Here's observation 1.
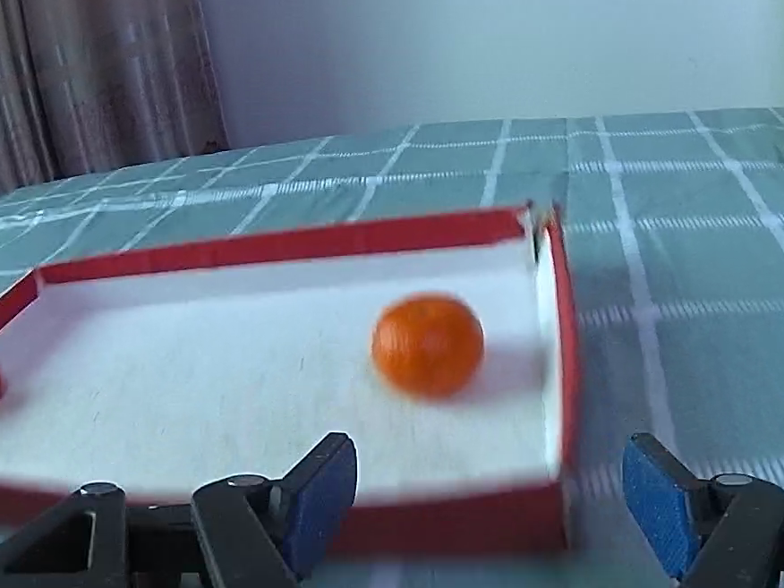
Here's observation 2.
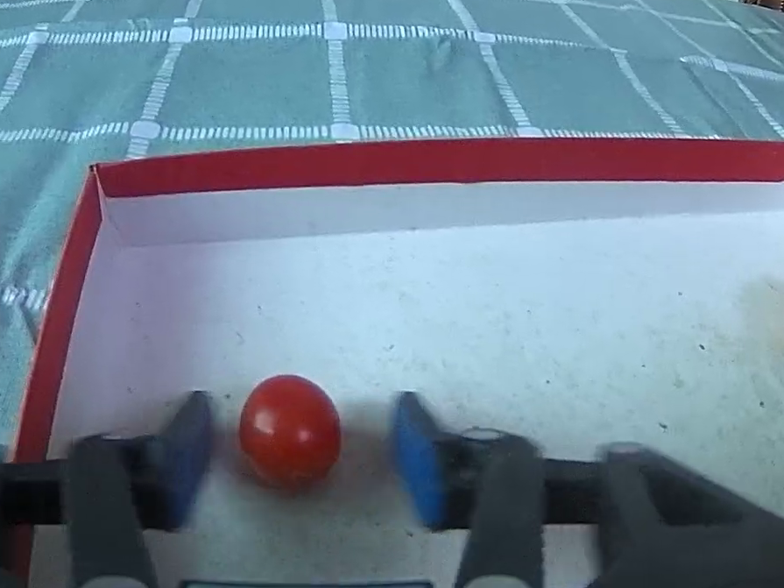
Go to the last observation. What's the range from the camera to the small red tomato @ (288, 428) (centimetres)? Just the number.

14.0

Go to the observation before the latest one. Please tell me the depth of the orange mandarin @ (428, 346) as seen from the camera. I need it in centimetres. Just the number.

25.0

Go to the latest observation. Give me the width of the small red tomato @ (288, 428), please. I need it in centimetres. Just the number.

2.5

